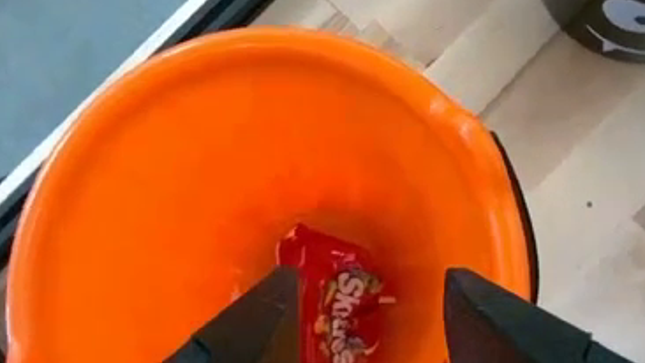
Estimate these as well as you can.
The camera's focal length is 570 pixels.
**gap between jaw tips and the orange bucket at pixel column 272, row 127?**
About 0.142 m

**How far does the arm still need to advance before the fingertips are even with the red candy?**
About 0.152 m

